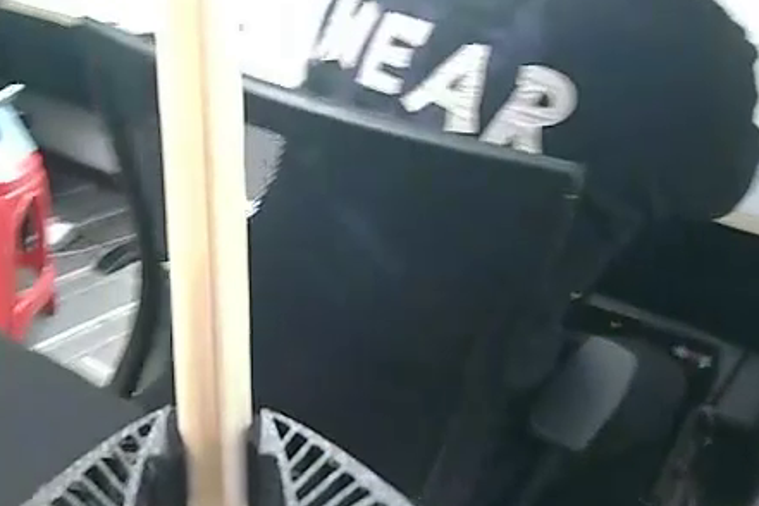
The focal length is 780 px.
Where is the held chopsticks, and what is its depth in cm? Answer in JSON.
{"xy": [203, 202], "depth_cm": 12.1}
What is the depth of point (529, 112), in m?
0.611
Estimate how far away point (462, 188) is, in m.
0.574
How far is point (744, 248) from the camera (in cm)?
127.7
